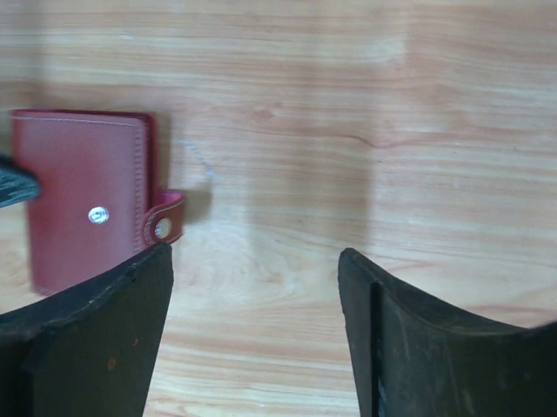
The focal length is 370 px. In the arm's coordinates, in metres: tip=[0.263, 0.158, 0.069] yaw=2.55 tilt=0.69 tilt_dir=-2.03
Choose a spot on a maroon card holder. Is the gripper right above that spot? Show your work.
Maroon card holder: pixel (103, 212)
Spot straight below the gripper: (271, 219)
Gap right in the picture ≈ -0.088 m
Gap up in the picture ≈ 0.006 m
Picture right, in the arm's axes = (cos(yaw), sin(yaw)) = (cos(2.55), sin(2.55)) = (-0.830, 0.558)
Picture up, in the arm's axes = (-sin(yaw), cos(yaw)) = (-0.558, -0.830)
Move = gap right × picture right + gap up × picture up = -0.088 × (-0.830, 0.558) + 0.006 × (-0.558, -0.830) = (0.070, -0.054) m
Goal = tip + move = (0.263, 0.158) + (0.070, -0.054) = (0.333, 0.104) m
Length of the move = √(0.070² + (-0.054)²) = 0.088 m
Lined up (within 0.02 m)? 0.088 ≥ 0.02, so no
